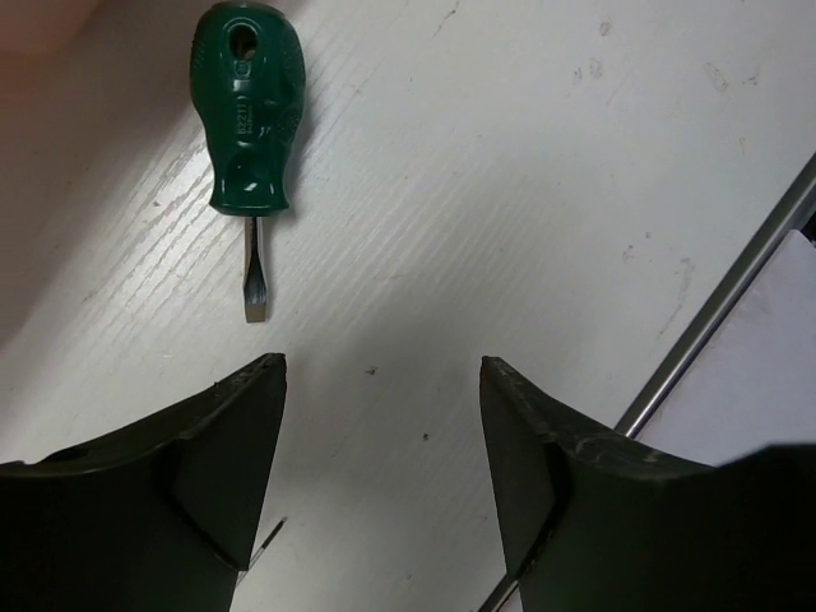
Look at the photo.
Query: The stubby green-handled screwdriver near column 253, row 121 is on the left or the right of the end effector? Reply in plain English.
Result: My answer: left.
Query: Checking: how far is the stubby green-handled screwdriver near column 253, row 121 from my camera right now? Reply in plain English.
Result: It's about 5.7 inches away.
